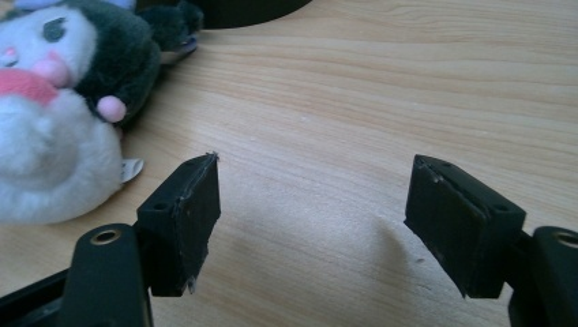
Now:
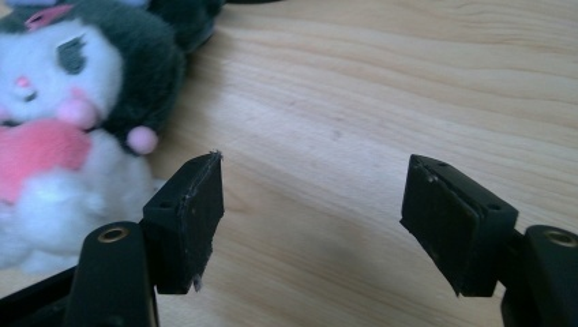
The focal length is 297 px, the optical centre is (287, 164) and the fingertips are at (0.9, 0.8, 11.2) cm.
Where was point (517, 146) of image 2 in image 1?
[485, 119]
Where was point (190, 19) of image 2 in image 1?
[167, 21]
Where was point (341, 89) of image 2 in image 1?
[309, 83]
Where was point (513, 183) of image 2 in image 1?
[485, 151]
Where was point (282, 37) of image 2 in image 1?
[256, 49]
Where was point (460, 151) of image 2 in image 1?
[428, 126]
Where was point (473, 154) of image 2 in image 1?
[442, 128]
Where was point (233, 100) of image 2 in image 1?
[208, 96]
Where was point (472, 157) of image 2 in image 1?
[441, 130]
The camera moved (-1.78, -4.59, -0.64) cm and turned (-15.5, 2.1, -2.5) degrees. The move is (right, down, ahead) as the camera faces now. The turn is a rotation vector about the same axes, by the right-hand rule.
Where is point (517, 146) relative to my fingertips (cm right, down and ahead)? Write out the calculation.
Same point in image 1: (485, 119)
Lens distortion: small
With the camera's turn undone = (485, 119) rotated by (15.5, -2.1, 2.5) degrees = (488, 43)
Shift in y = 43 - 146 = -103 px
Pixels from centre = 43 - 164 = -121 px
Depth = (focal length · move down - pixels from centre · move ahead) / shift = (297 · (-4.59) - (-121) · (-0.64)) / (-103) = (-1363.23 - 77.44) / (-103) = -1440.67 / (-103) = 14.0 cm
Right of the camera ≈ 11.0 cm
Down from the camera ≈ -0.9 cm
Offset = (right, down, depth) - fingertips = (11.0, -0.9, 14.0) - (0.9, 0.8, 11.2) = (10.1, -1.7, 2.8) cm
Between the fingers? no
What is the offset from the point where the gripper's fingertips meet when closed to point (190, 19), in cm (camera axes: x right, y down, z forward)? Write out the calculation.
Same point in image 1: (167, 21)
Lens distortion: small
With the camera's turn undone = (167, 21) rotated by (15.5, -2.1, 2.5) degrees = (138, -107)
Shift in y = -107 - 19 = -126 px
Pixels from centre = -107 - 164 = -271 px
Depth = (focal length · move down - pixels from centre · move ahead) / shift = (297 · (-4.59) - (-271) · (-0.64)) / (-126) = (-1363.23 - 173.44) / (-126) = -1536.67 / (-126) = 12.2 cm
Right of the camera = (x - centre x) · depth / focal length = (190 - 287) · 12.2 / 297 = -4.0 cm
Down from the camera = (y - centre y) · depth / focal length = (19 - 164) · 12.2 / 297 = -6.0 cm
Offset = (right, down, depth) - fingertips = (-4.0, -6.0, 12.2) - (0.9, 0.8, 11.2) = (-4.9, -6.8, 1.0) cm
Between the fingers? no
